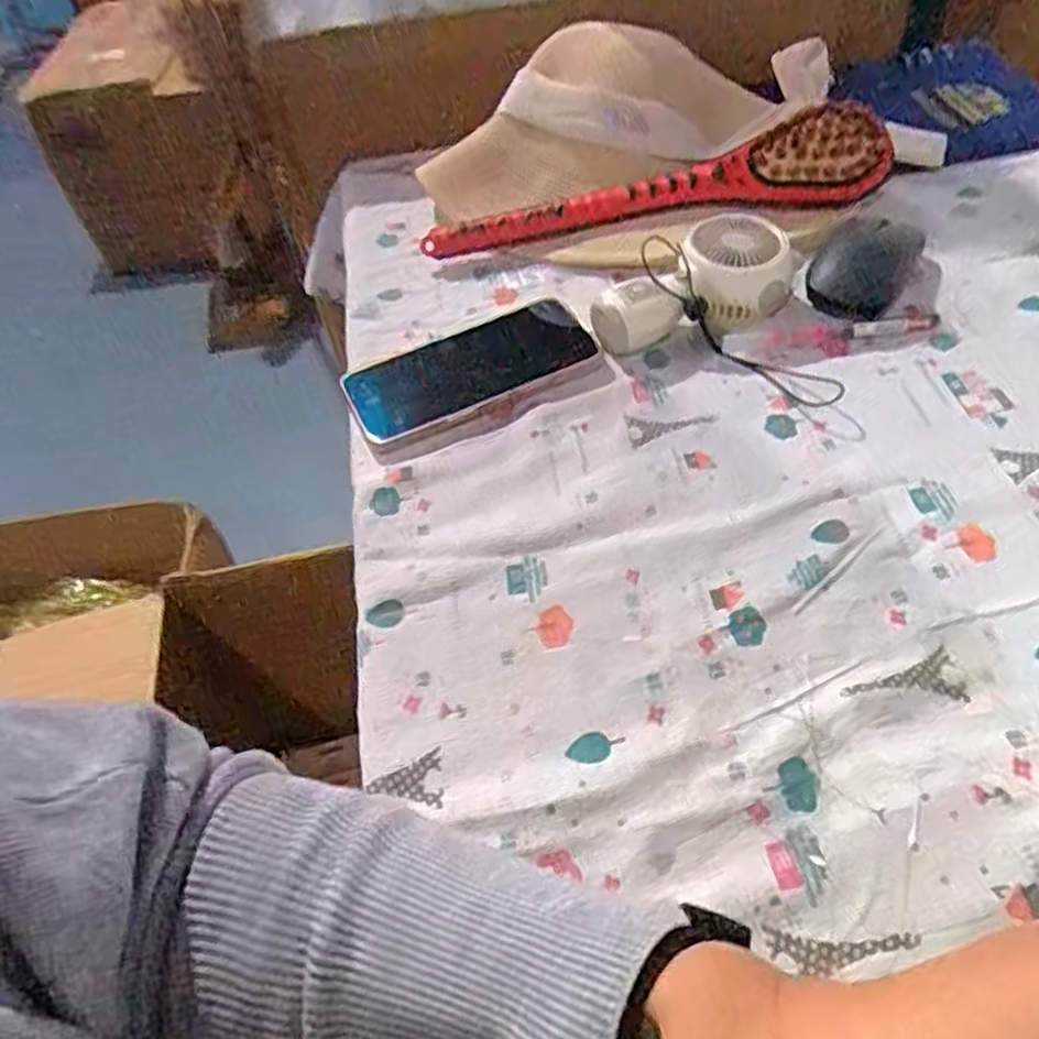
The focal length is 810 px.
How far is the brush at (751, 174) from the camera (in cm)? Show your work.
Edges: (432, 258), (875, 114)
Actual size across the view ≈ 33.9 cm
Size in the image = √((875 − 432)² + (258 − 114)²) = 466 px
Depth = focal length × actual size ÷ size in the image = 810 × 33.9 ÷ 466 = 58.9 cm
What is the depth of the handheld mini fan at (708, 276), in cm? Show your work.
Edges: (593, 332), (790, 243)
Actual size across the view ≈ 13.5 cm
Size in the image = √((790 − 593)² + (332 − 243)²) = 216 px
Depth = focal length × actual size ÷ size in the image = 810 × 13.5 ÷ 216 = 50.6 cm
